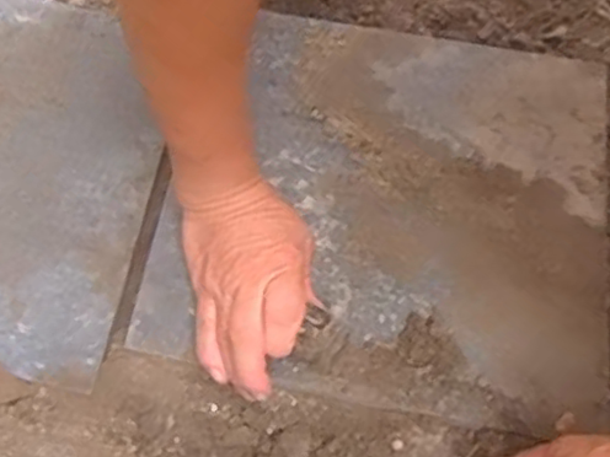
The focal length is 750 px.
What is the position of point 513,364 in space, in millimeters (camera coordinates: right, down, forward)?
(130, 87, 501)

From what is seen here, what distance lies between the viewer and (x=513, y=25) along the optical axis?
26.72 inches

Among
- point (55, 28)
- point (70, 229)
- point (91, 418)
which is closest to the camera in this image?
point (91, 418)

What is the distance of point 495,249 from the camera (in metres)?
0.539

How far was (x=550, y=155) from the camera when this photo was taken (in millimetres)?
584

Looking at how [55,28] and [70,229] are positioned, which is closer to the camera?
[70,229]

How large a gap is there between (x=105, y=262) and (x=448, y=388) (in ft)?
0.777

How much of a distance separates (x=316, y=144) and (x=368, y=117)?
4.7cm

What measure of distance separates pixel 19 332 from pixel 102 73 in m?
0.220

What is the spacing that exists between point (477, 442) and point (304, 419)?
0.353 ft

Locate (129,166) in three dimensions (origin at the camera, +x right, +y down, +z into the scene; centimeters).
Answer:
(-12.7, -4.5, 53.7)

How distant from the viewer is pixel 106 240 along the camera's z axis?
1.664 feet

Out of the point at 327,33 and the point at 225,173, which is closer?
the point at 225,173

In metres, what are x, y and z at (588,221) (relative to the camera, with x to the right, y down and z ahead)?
(0.193, -0.003, 0.561)

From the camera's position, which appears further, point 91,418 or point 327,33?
point 327,33

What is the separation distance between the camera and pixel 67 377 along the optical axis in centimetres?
45.7

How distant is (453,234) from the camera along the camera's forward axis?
54.1cm

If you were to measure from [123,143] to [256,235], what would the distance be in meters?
0.145

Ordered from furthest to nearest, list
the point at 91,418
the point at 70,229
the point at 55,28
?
the point at 55,28
the point at 70,229
the point at 91,418

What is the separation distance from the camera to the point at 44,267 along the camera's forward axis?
0.487 m

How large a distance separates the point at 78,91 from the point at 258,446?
29.6cm

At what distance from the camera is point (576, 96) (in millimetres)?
617

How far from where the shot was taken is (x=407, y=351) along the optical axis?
0.492 meters
